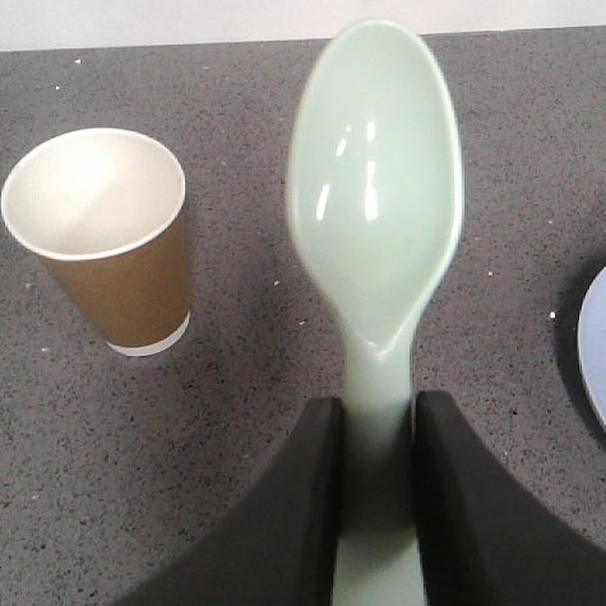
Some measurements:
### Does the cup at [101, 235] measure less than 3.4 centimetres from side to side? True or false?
False.

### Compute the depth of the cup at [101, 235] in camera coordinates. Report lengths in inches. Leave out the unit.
14.7

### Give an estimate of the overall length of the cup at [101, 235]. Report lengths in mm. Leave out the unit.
127

